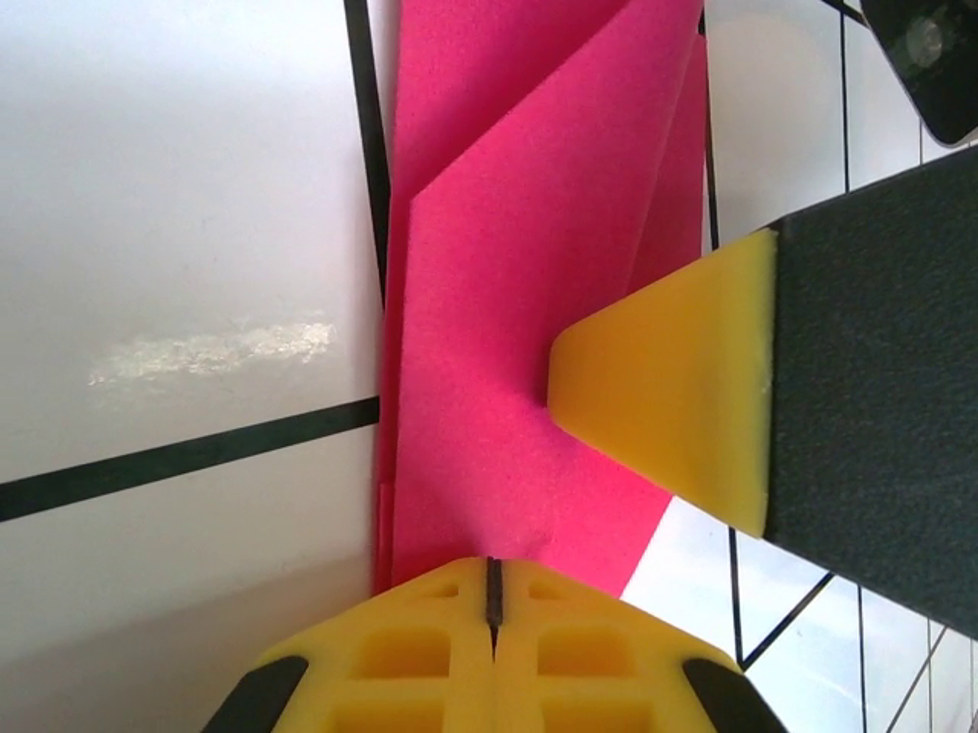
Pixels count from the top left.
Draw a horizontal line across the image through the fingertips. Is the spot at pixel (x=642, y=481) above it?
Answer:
Yes
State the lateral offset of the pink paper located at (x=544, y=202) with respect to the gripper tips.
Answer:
Right by 9 mm
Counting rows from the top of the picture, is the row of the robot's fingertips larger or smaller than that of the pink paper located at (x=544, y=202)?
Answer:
Larger
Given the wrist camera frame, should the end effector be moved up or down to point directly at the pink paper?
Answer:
Up
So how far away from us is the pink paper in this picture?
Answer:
Approx. 107 mm
